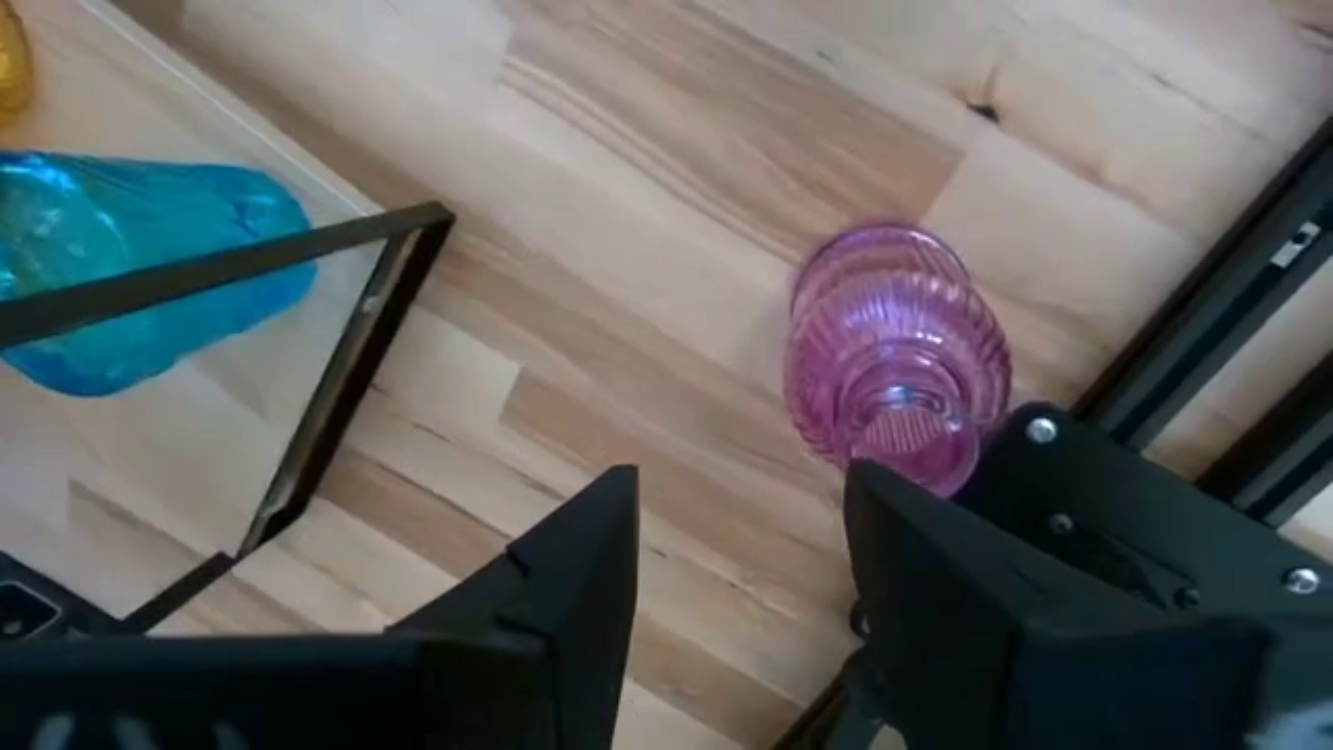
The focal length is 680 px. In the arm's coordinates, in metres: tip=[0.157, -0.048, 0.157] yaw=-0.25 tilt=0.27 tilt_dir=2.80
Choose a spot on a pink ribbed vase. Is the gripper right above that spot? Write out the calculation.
Pink ribbed vase: at (896, 376)
Spot straight below the gripper: (798, 352)
Offset right in the image ≈ 0.025 m
Offset up in the image ≈ 0.000 m
Image right, in the arm's axes = (cos(yaw), sin(yaw)) = (cos(-0.25), sin(-0.25)) = (0.969, -0.247)
Image up, in the arm's axes = (-sin(yaw), cos(yaw)) = (0.247, 0.969)
Move = offset right × image right + offset up × image up = 0.025 × (0.969, -0.247) + 0.000 × (0.247, 0.969) = (0.024, -0.006) m
New position = tip + move = (0.157, -0.048) + (0.024, -0.006) = (0.181, -0.054) m
Distance to move = √(0.024² + (-0.006)²) = 0.025 m
Lined up (within 0.02 m)? 0.025 ≥ 0.02, so no
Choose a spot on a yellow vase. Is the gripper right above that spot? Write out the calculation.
Yellow vase: at (15, 55)
Spot straight below the gripper: (798, 352)
Offset right in the image ≈ -0.293 m
Offset up in the image ≈ 0.083 m
Image right, in the arm's axes = (cos(yaw), sin(yaw)) = (cos(-0.25), sin(-0.25)) = (0.969, -0.247)
Image up, in the arm's axes = (-sin(yaw), cos(yaw)) = (0.247, 0.969)
Move = offset right × image right + offset up × image up = -0.293 × (0.969, -0.247) + 0.083 × (0.247, 0.969) = (-0.263, 0.153) m
New position = tip + move = (0.157, -0.048) + (-0.263, 0.153) = (-0.106, 0.105) m
Distance to move = √((-0.263)² + 0.153²) = 0.304 m
Lined up (within 0.02 m)? 0.304 ≥ 0.02, so no
